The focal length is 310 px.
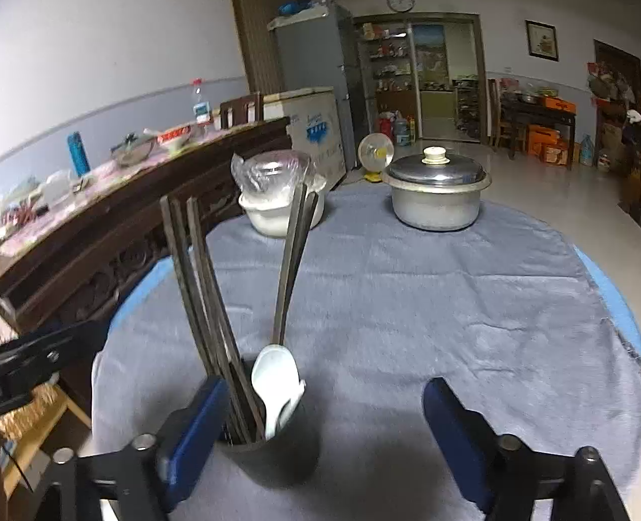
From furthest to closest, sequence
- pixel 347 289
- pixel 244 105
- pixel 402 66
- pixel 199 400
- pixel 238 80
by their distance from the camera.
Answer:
1. pixel 402 66
2. pixel 238 80
3. pixel 244 105
4. pixel 347 289
5. pixel 199 400

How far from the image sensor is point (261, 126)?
0.901 m

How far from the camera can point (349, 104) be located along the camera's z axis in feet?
9.114

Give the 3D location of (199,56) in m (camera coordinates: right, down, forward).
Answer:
(-0.883, -1.543, 1.805)

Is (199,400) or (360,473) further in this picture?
(360,473)

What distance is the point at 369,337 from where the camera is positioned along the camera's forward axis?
36.8 cm

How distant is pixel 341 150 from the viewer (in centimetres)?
279.5

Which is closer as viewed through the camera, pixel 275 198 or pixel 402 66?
pixel 275 198

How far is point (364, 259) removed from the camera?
0.518 metres

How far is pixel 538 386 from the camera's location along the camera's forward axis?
0.842ft

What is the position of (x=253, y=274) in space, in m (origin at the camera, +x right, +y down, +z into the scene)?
(-0.117, 0.024, 0.528)

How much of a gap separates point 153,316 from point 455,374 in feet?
1.532

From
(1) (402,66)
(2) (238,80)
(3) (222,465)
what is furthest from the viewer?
(1) (402,66)

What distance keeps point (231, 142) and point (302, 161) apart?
0.330 meters

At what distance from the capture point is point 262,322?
0.419m

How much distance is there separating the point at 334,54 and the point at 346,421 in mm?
3130

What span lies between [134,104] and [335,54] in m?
1.965

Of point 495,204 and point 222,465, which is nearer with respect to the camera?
point 222,465

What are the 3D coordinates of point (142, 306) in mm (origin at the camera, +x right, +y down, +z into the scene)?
(-329, 77, 497)

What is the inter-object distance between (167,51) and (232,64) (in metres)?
0.742

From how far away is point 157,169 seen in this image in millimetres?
581

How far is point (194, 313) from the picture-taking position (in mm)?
215

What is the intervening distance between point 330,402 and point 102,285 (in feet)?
1.600
